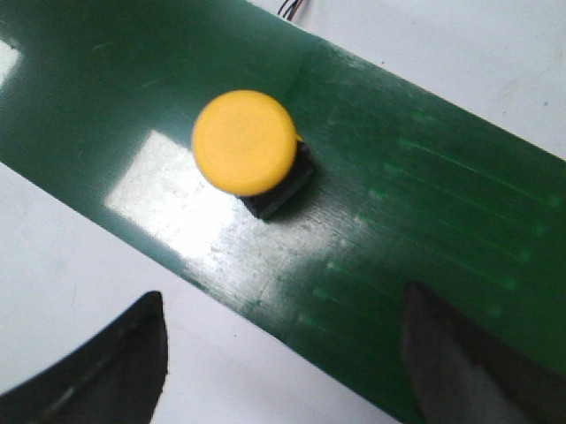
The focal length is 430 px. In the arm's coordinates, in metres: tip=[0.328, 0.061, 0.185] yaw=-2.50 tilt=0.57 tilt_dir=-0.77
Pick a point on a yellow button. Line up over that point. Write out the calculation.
Yellow button: pixel (244, 132)
Going straight down, the gripper lands at: (307, 306)
Offset right in the image ≈ -0.015 m
Offset up in the image ≈ 0.061 m
Image right, in the arm's axes = (cos(yaw), sin(yaw)) = (cos(-2.50), sin(-2.50)) = (-0.801, -0.598)
Image up, in the arm's axes = (-sin(yaw), cos(yaw)) = (0.598, -0.801)
Move = offset right × image right + offset up × image up = -0.015 × (-0.801, -0.598) + 0.061 × (0.598, -0.801) = (0.048, -0.040) m
Target = tip + move = (0.328, 0.061) + (0.048, -0.040) = (0.376, 0.021) m
Distance to move = √(0.048² + (-0.040)²) = 0.062 m
Lined up to begin with (within 0.02 m)? 0.062 ≥ 0.02, so no
